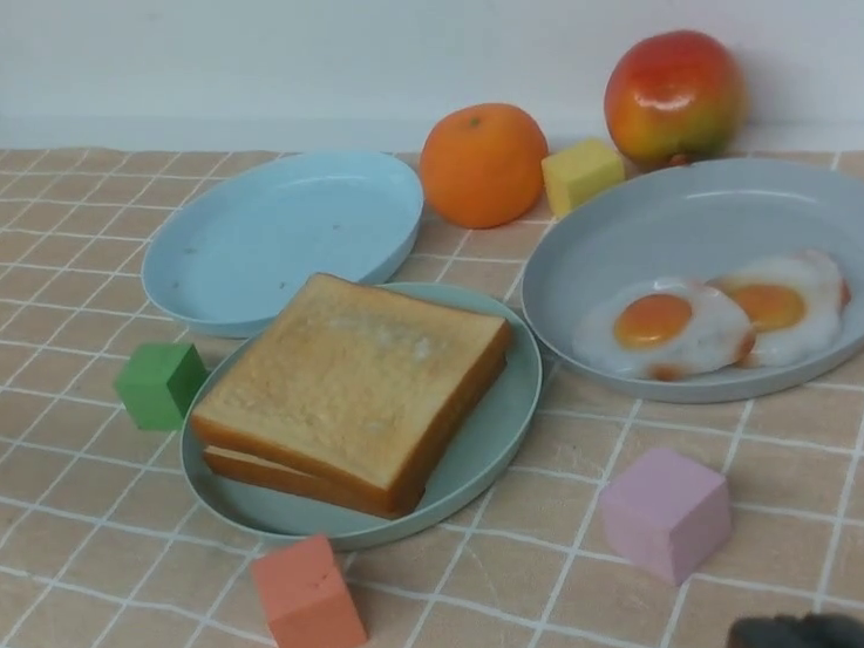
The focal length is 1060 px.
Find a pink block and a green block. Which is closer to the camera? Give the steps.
Pink block: at (666, 507), depth ≈ 40.5 cm
Green block: at (161, 376), depth ≈ 56.3 cm
Depths: 40.5 < 56.3
Answer: pink block
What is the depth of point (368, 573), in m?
0.468
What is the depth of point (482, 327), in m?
0.508
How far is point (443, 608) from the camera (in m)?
0.443
